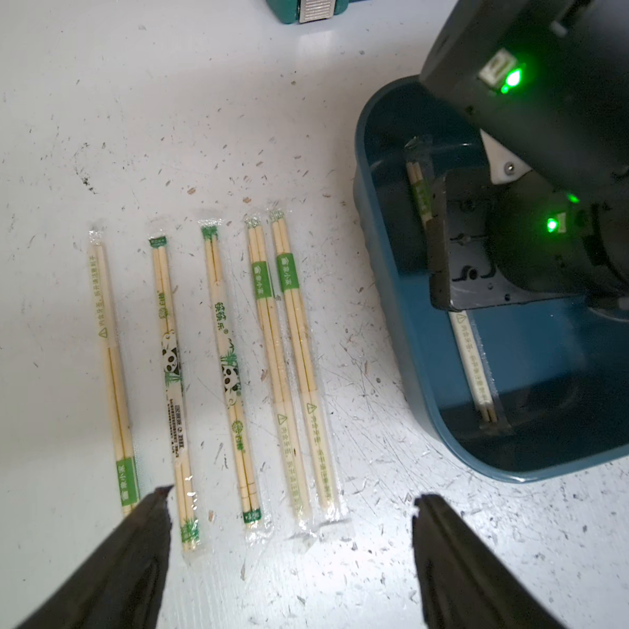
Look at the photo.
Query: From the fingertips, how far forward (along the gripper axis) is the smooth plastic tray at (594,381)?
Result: Looks like 5.6 in.
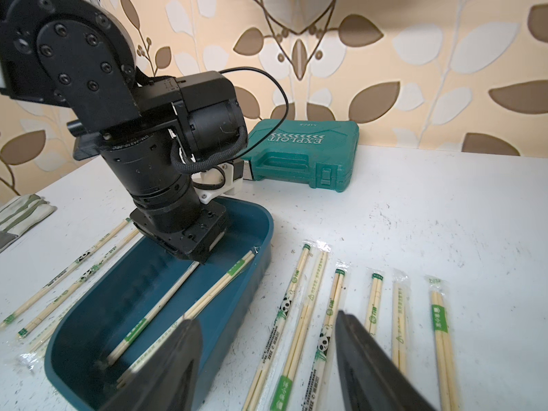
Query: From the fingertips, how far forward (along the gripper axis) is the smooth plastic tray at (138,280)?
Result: Looks like 6.8 in.
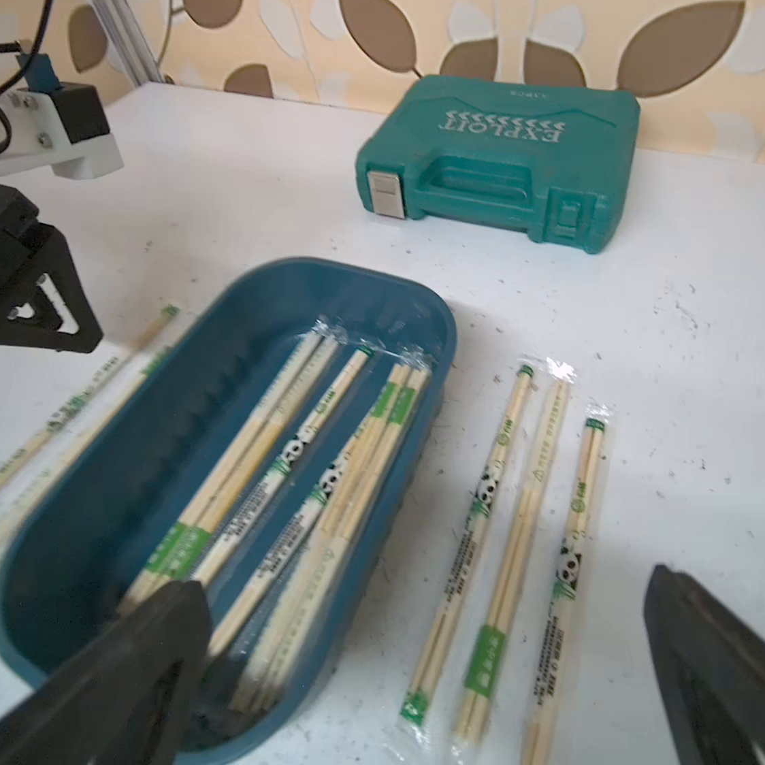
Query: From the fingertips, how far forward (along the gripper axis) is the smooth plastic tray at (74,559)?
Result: Looks like 4.3 in.
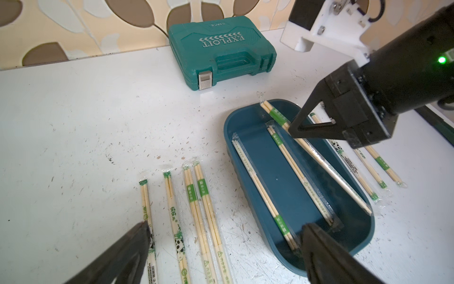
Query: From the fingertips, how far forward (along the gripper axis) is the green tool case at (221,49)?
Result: Looks like 14.8 in.
